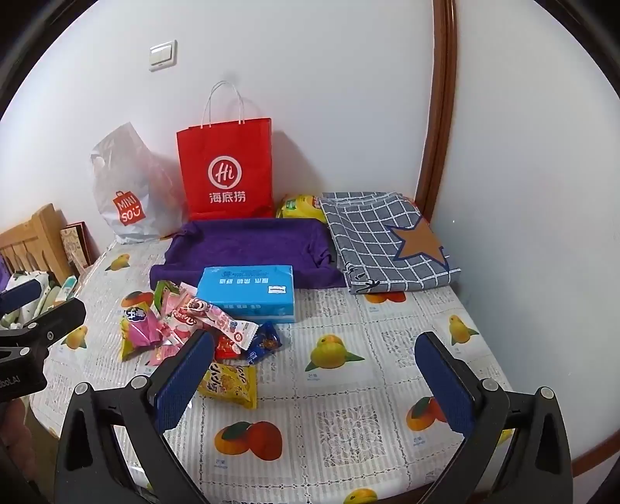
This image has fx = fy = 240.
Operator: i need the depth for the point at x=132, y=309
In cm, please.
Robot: 28.2 centimetres
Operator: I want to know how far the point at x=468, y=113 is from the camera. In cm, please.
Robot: 44.4 centimetres
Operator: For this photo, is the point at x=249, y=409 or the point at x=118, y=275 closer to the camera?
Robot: The point at x=249, y=409
